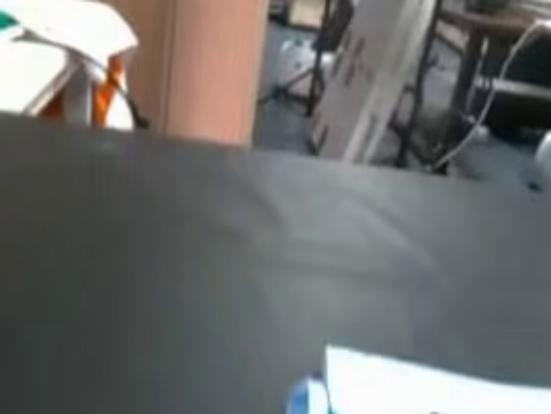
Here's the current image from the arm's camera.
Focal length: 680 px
Which is farther out, the surface at (72, 232) or the surface at (306, 169)? Answer: surface at (306, 169)
i need the depth for the surface at (185, 226)
(Unit: mm) Answer: 428
Estimate the distance that separates the surface at (54, 42) and the surface at (185, 226). (Unit: mm) Answer: 475
what depth is the surface at (224, 111) at
(Unit: mm) Answer: 1598
Camera-to-surface at (150, 210) range in mm? Answer: 441
Which sits further from the lens, the surface at (207, 390) or the surface at (54, 42)? Answer: surface at (54, 42)
